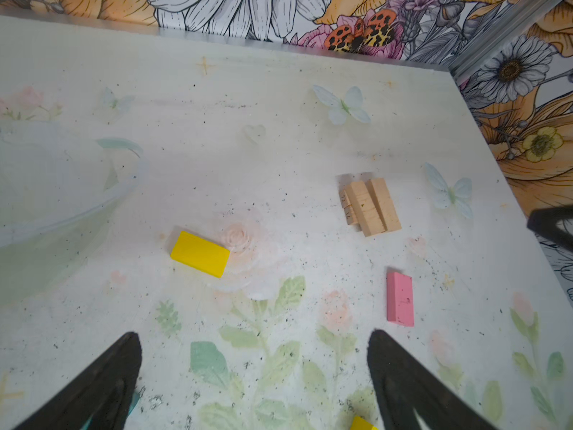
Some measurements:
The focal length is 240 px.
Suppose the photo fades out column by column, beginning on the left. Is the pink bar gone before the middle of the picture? no
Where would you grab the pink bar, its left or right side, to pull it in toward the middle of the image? left
